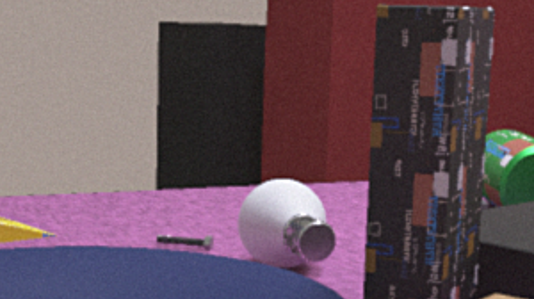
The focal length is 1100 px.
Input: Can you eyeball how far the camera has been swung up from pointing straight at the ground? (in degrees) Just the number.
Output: 83
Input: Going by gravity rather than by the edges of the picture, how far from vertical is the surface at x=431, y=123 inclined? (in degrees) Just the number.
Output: 0
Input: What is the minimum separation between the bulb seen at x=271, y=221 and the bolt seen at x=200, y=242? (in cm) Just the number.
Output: 4
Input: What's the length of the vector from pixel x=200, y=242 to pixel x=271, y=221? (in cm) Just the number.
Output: 9
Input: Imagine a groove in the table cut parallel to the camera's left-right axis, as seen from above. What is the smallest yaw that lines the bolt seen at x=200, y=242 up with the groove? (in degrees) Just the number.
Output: 13
